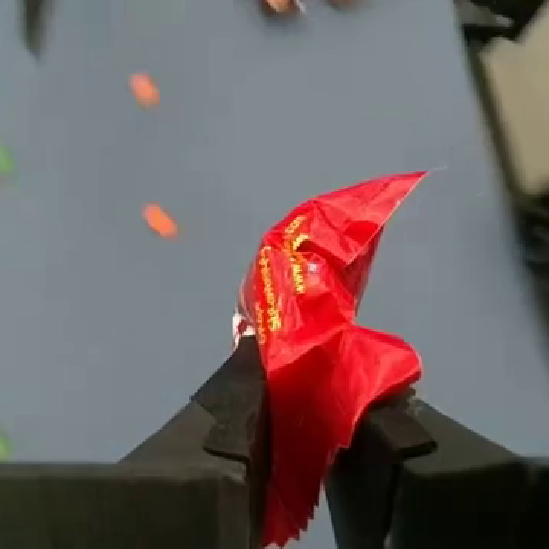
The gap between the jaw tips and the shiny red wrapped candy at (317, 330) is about 3 cm.
